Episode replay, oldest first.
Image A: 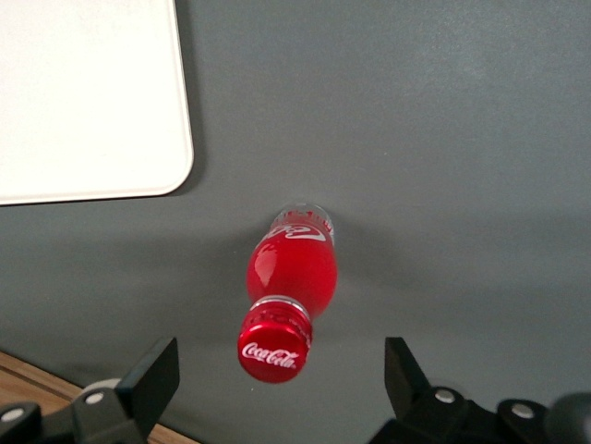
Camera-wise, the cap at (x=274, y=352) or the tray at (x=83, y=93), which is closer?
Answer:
Should be the cap.
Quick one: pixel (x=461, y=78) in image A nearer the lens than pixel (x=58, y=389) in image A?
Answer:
Yep.
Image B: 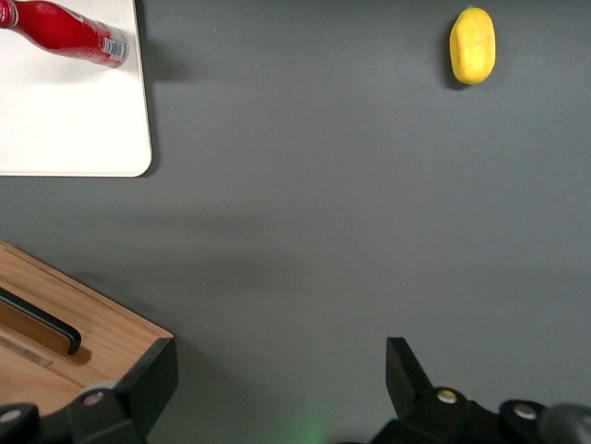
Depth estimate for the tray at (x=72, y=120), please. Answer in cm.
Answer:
It's 52 centimetres away.
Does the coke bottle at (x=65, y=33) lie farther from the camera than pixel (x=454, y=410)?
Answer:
Yep.
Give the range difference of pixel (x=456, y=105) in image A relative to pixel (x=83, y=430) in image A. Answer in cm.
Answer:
I'd say 20 centimetres.
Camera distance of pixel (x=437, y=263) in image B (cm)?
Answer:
54 centimetres or so.
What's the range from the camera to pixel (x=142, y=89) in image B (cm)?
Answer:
Looks like 50 centimetres.
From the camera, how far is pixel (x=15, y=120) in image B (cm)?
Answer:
Approximately 53 centimetres.
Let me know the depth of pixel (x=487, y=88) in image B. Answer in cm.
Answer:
That's 47 centimetres.
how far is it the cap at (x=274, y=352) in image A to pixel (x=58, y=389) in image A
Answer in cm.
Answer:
Estimated: 33 centimetres.
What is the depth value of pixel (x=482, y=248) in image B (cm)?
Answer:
53 centimetres.
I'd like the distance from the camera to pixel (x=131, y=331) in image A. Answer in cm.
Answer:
Close to 33 centimetres.
